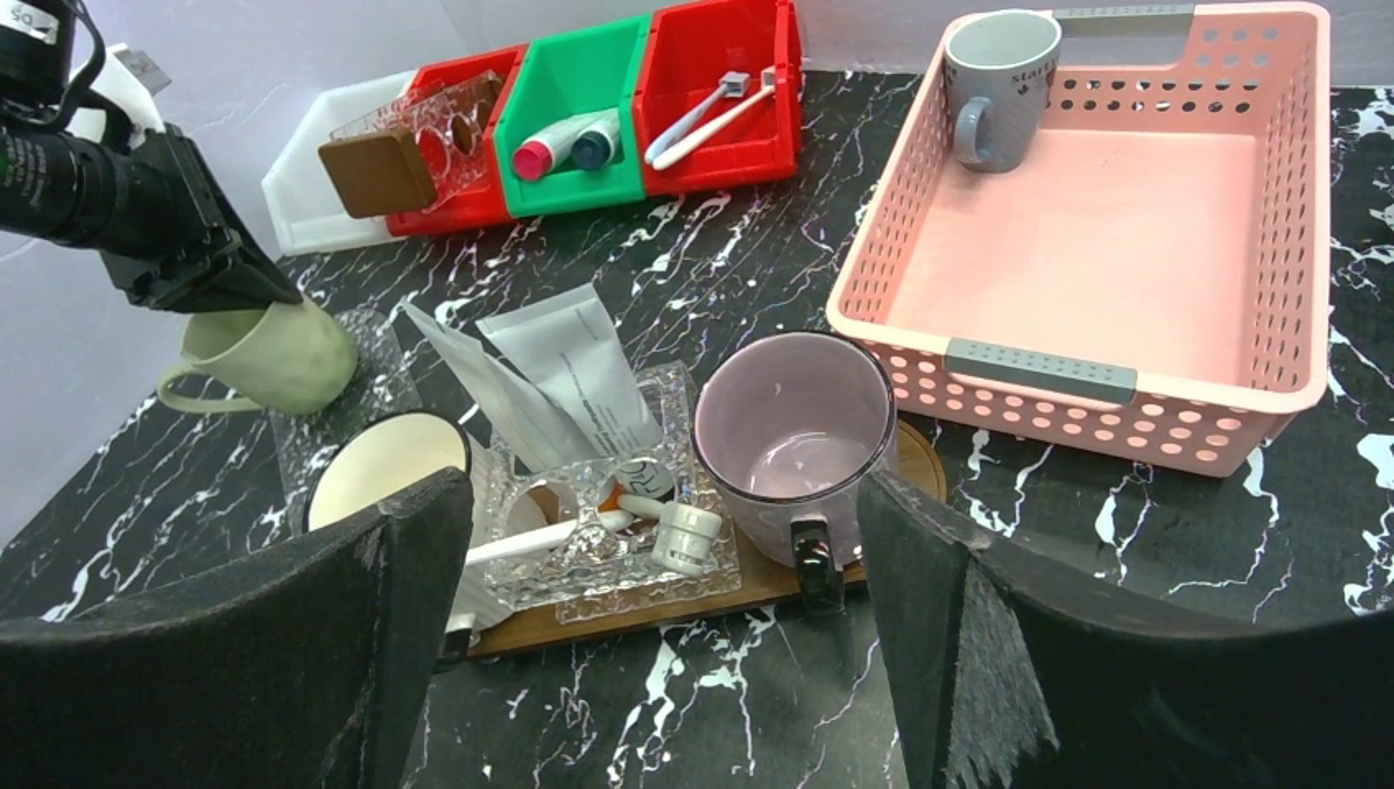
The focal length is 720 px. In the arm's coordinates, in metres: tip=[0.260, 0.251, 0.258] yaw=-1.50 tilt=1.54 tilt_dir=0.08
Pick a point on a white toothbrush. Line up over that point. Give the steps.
White toothbrush: at (541, 536)
Going straight down, the gripper lands at: (831, 743)
Error right in the image ≈ -0.098 m
Error up in the image ≈ 0.064 m
Image right, in the arm's axes = (cos(yaw), sin(yaw)) = (cos(-1.50), sin(-1.50)) = (0.071, -0.997)
Image up, in the arm's axes = (-sin(yaw), cos(yaw)) = (0.997, 0.071)
Move = error right × image right + error up × image up = -0.098 × (0.071, -0.997) + 0.064 × (0.997, 0.071) = (0.057, 0.102) m
Goal = tip + move = (0.260, 0.251) + (0.057, 0.102) = (0.317, 0.353) m
Distance to move = √(0.057² + 0.102²) = 0.117 m
Lined up before the move (within 0.02 m)? 0.117 ≥ 0.02, so no
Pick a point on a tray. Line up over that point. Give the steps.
Tray: at (706, 597)
Going straight down, the gripper lands at: (831, 743)
Error right in the image ≈ -0.051 m
Error up in the image ≈ 0.067 m
Image right, in the arm's axes = (cos(yaw), sin(yaw)) = (cos(-1.50), sin(-1.50)) = (0.071, -0.997)
Image up, in the arm's axes = (-sin(yaw), cos(yaw)) = (0.997, 0.071)
Move = error right × image right + error up × image up = -0.051 × (0.071, -0.997) + 0.067 × (0.997, 0.071) = (0.063, 0.056) m
Goal = tip + move = (0.260, 0.251) + (0.063, 0.056) = (0.323, 0.307) m
Distance to move = √(0.063² + 0.056²) = 0.084 m
Lined up before the move (within 0.02 m)? 0.084 ≥ 0.02, so no
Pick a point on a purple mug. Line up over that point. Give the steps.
Purple mug: at (793, 429)
Going straight down, the gripper lands at: (831, 743)
Error right in the image ≈ 0.005 m, after correcting for the viewing angle (in raw pixels, the point is left of the landing spot)
Error up in the image ≈ 0.143 m
Image right, in the arm's axes = (cos(yaw), sin(yaw)) = (cos(-1.50), sin(-1.50)) = (0.071, -0.997)
Image up, in the arm's axes = (-sin(yaw), cos(yaw)) = (0.997, 0.071)
Move = error right × image right + error up × image up = 0.005 × (0.071, -0.997) + 0.143 × (0.997, 0.071) = (0.143, 0.005) m
Goal = tip + move = (0.260, 0.251) + (0.143, 0.005) = (0.403, 0.256) m
Distance to move = √(0.143² + 0.005²) = 0.143 m
Lined up before the move (within 0.02 m)? 0.143 ≥ 0.02, so no
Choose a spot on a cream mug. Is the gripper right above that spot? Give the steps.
Cream mug: at (387, 469)
Going straight down, the gripper lands at: (831, 743)
Error right in the image ≈ -0.187 m
Error up in the image ≈ 0.114 m
Image right, in the arm's axes = (cos(yaw), sin(yaw)) = (cos(-1.50), sin(-1.50)) = (0.071, -0.997)
Image up, in the arm's axes = (-sin(yaw), cos(yaw)) = (0.997, 0.071)
Move = error right × image right + error up × image up = -0.187 × (0.071, -0.997) + 0.114 × (0.997, 0.071) = (0.100, 0.195) m
Goal = tip + move = (0.260, 0.251) + (0.100, 0.195) = (0.360, 0.446) m
Distance to move = √(0.100² + 0.195²) = 0.219 m
Lined up (within 0.02 m)? 0.219 ≥ 0.02, so no
